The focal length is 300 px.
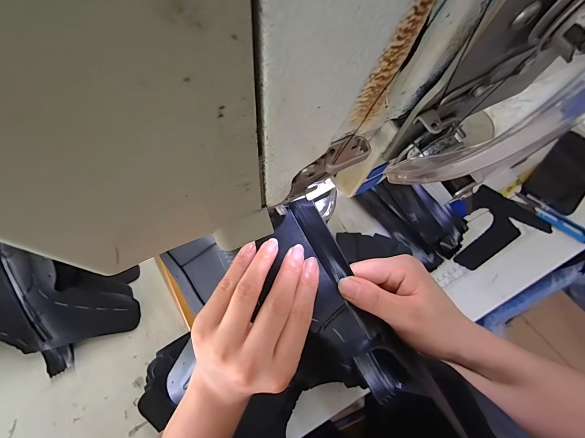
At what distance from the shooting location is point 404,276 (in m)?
0.228

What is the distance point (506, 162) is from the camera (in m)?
0.482

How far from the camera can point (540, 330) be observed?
26.94 inches

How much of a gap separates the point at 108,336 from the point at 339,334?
1.065 ft

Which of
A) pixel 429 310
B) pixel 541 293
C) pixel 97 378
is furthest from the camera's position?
pixel 541 293

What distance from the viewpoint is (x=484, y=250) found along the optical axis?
1.401ft

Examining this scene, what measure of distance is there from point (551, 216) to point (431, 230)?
0.632ft

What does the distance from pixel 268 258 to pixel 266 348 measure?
63 mm

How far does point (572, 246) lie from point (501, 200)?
0.362 feet

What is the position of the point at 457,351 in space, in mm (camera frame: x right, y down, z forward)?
(124, 100, 223)

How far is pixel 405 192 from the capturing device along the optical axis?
17.02 inches

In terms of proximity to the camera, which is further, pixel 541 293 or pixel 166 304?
pixel 541 293

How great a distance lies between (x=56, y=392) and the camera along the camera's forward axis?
1.169 feet

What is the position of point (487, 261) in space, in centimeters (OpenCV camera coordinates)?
(27.3, 6.0, 42.1)

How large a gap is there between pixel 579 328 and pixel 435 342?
0.721 m

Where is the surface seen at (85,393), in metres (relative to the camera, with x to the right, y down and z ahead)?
(-0.249, 0.212, 0.357)

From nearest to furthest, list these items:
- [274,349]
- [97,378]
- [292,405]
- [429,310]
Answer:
[274,349], [429,310], [292,405], [97,378]

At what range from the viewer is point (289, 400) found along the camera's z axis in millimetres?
325

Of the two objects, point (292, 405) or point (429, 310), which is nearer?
point (429, 310)

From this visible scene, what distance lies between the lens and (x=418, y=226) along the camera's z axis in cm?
42.6

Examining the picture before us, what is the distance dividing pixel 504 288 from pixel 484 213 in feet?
0.376

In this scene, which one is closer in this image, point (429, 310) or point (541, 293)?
point (429, 310)

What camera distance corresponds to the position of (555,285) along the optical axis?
58.0cm
